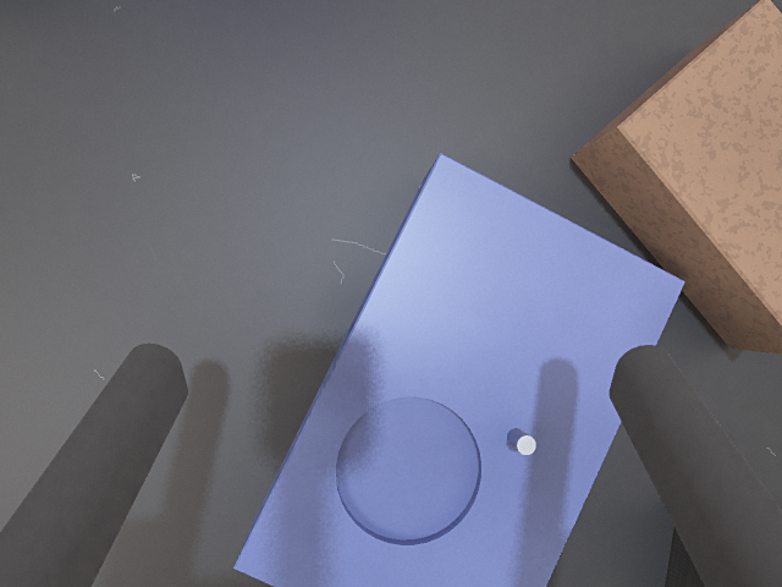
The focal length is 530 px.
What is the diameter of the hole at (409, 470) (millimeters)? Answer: 40 mm
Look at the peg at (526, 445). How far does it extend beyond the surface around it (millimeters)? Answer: 9 mm
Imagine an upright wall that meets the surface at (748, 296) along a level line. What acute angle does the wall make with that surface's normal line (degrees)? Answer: 89°
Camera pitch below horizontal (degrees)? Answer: 85°
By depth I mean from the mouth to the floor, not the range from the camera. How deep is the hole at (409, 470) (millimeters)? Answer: 3 mm
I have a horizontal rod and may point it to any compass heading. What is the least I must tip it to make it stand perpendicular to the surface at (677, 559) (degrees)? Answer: 0°
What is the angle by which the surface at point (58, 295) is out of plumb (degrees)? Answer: 90°
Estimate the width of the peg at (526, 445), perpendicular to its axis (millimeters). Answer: 5 mm
